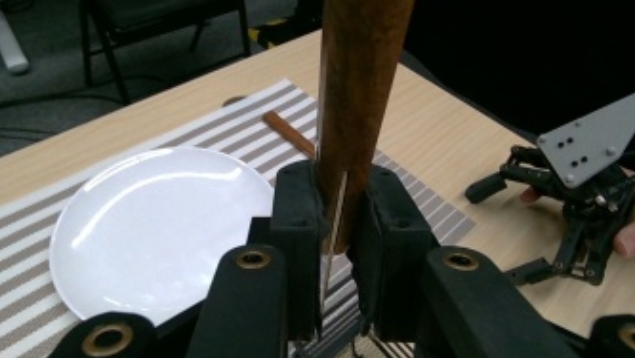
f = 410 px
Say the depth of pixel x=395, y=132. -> The depth is 0.506 m.
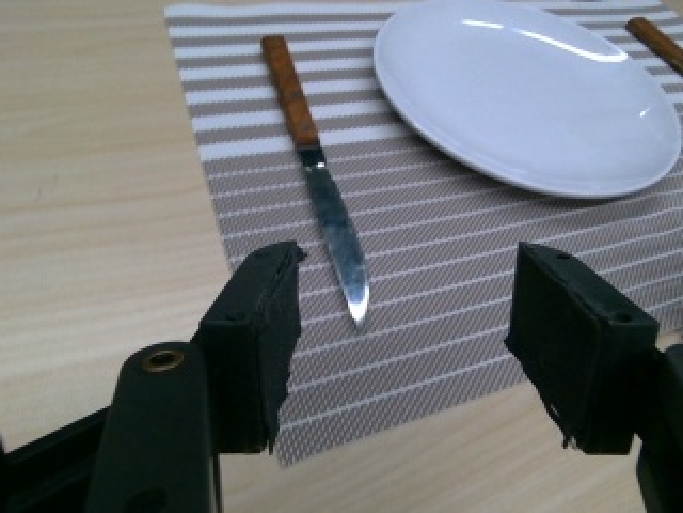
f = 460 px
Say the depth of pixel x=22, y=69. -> The depth is 0.261 m.
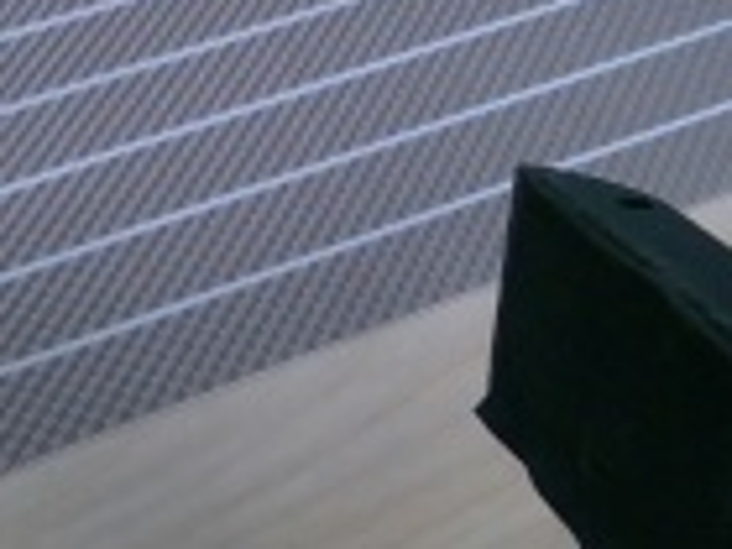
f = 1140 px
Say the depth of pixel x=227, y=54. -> The depth is 0.170 m.
